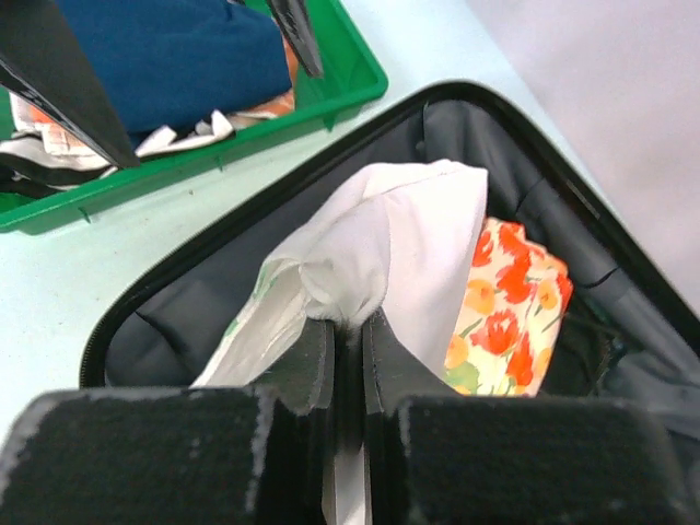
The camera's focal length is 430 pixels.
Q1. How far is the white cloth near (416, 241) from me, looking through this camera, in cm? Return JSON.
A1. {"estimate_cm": 17.0}

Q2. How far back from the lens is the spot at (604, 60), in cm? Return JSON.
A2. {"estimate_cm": 47.8}

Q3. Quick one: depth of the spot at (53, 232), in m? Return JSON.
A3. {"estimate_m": 0.367}

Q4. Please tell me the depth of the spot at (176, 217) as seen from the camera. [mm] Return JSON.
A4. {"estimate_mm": 399}

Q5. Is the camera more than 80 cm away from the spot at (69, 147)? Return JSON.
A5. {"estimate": false}

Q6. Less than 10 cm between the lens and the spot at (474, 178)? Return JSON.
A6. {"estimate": false}

